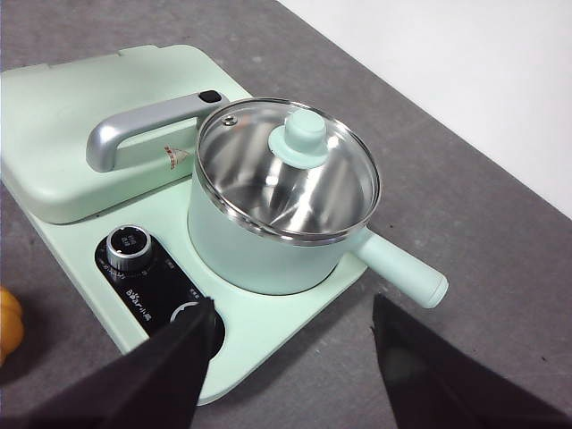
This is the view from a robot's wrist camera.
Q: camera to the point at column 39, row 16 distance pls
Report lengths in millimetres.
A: About 604mm
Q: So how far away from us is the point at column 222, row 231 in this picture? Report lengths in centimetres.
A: About 30.7cm
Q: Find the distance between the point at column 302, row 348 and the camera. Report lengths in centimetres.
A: About 38.9cm
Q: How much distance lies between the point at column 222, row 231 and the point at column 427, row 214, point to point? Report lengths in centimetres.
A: About 35.7cm
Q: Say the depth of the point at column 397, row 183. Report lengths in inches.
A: About 23.3in
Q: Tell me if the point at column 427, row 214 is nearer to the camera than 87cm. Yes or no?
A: Yes
